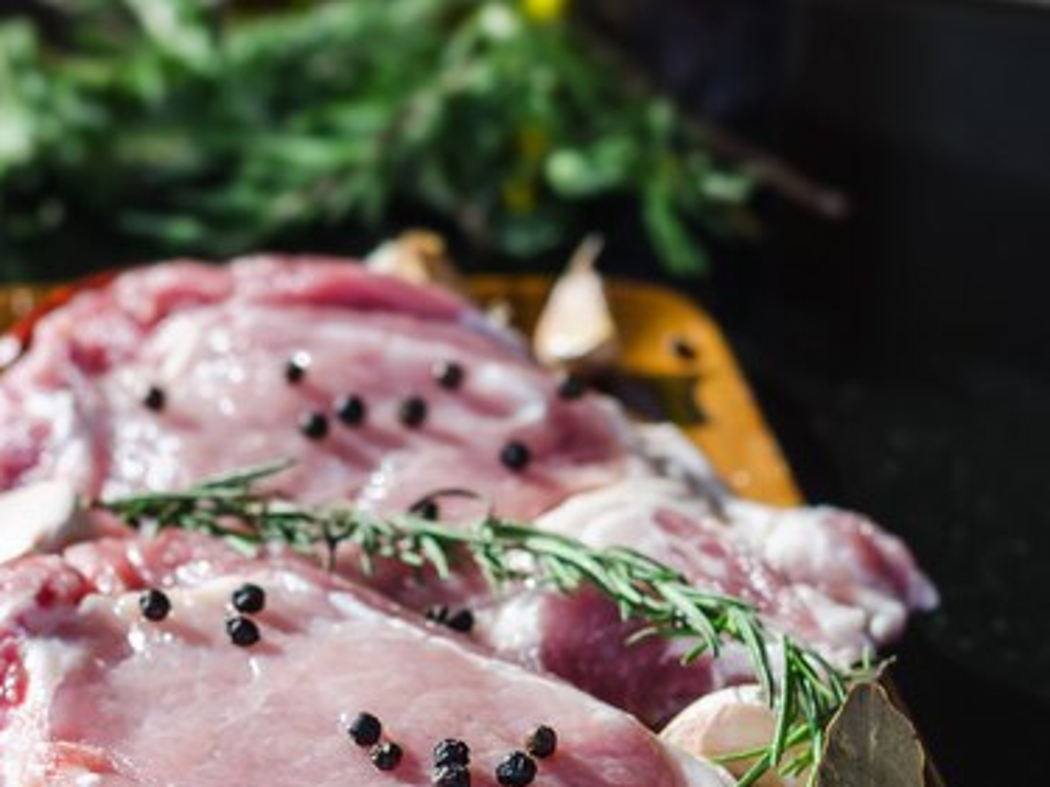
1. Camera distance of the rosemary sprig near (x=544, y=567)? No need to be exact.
It's roughly 736 millimetres from the lens.
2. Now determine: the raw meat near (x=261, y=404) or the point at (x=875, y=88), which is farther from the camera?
The farther one is the point at (x=875, y=88).
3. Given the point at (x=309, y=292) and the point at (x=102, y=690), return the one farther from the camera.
The point at (x=309, y=292) is further.
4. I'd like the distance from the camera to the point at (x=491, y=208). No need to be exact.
Around 984 millimetres.
